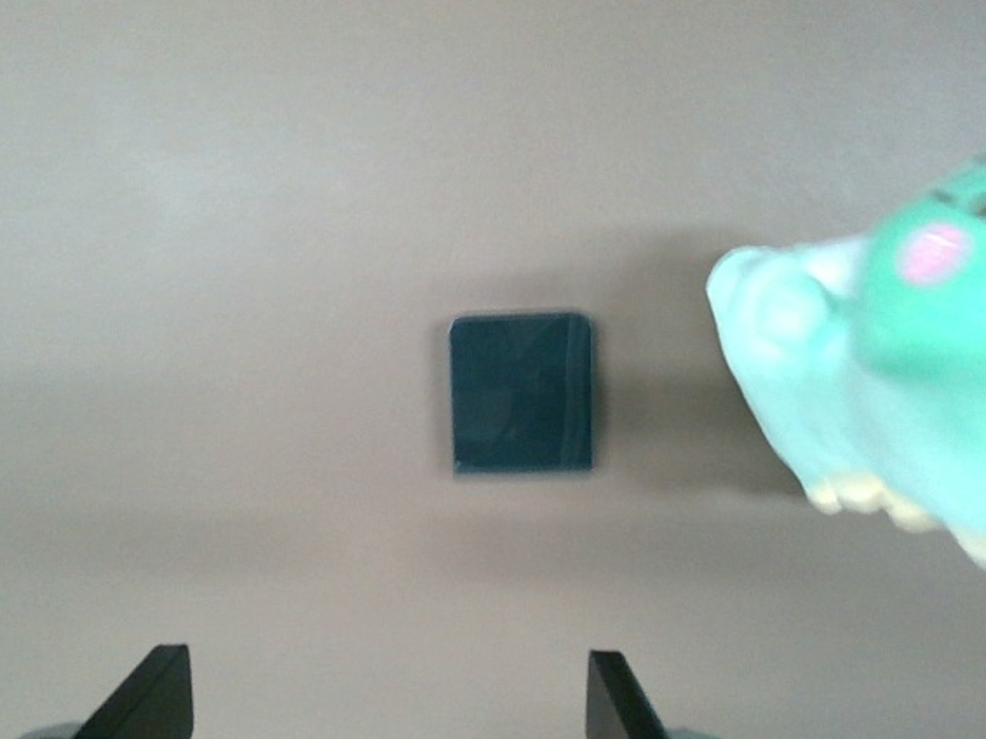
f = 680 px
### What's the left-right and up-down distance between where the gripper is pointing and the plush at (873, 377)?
Right 0.150 m, then up 0.067 m

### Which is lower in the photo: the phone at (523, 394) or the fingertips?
The fingertips

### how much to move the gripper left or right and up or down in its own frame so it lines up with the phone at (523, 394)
Right 0.055 m, then up 0.052 m

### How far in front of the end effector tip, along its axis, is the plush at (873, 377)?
0.057 m

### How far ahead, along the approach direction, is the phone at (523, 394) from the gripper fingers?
0.190 m

